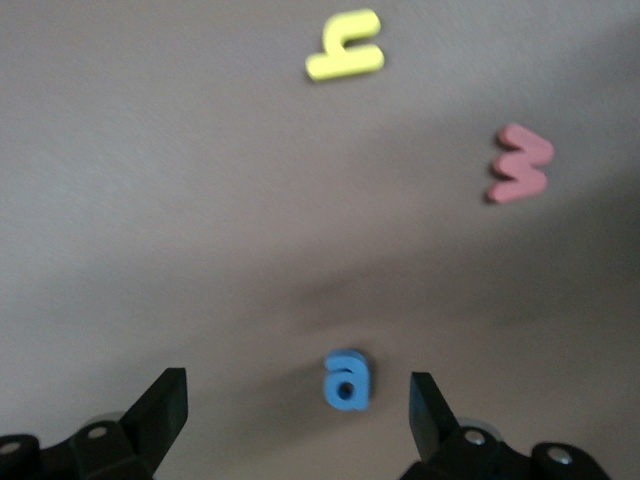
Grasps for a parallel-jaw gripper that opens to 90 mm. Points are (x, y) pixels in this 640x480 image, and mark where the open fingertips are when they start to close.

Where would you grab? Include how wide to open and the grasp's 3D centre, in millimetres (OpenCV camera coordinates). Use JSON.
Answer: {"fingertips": [[305, 377], [386, 379]], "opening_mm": 45, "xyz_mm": [13, 74, 214]}

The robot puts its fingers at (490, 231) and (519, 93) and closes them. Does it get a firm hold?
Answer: Yes

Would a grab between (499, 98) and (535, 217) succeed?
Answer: Yes

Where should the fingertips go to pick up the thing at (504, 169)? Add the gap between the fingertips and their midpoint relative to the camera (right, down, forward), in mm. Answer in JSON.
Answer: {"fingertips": [[501, 238], [529, 87]], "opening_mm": 72, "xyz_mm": [92, -38, 186]}

